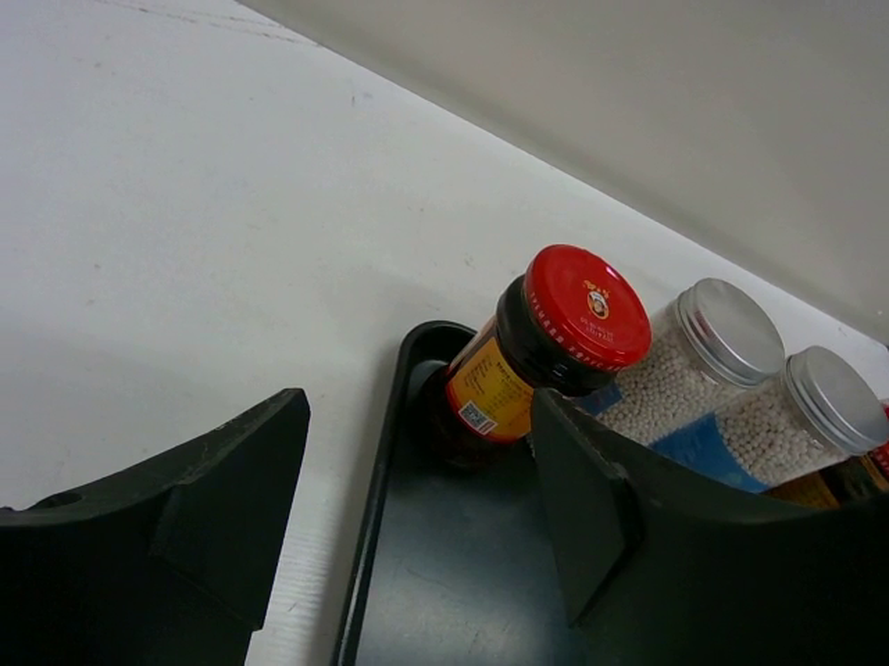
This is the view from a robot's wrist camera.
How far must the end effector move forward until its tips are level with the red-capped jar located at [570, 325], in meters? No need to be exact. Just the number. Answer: 0.07
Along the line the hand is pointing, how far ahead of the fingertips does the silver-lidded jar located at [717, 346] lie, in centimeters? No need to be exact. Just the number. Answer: 7
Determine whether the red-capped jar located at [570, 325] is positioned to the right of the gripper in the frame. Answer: yes
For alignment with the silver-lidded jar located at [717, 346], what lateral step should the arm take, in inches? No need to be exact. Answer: right: 5
